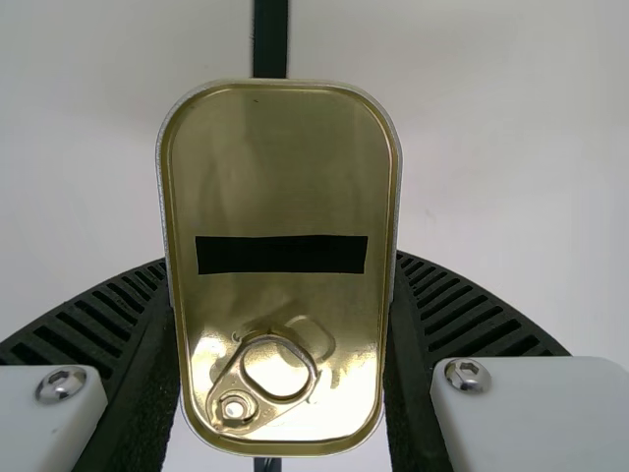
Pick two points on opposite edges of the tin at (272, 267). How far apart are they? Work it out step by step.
Actual size ≈ 5.3 cm
Endpoints: (167, 267), (394, 267)
Size in pixels = 394 - 167 = 227 px
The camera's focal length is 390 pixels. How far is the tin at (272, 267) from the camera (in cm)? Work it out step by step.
Distance = focal length × actual size / size in pixels = 390 × 5.3 / 227 = 9.1 cm
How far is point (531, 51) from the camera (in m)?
0.207
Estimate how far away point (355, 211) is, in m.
0.088
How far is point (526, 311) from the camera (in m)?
0.233
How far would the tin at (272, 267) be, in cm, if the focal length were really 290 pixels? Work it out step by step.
Distance = focal length × actual size / size in pixels = 290 × 5.3 / 227 = 6.8 cm
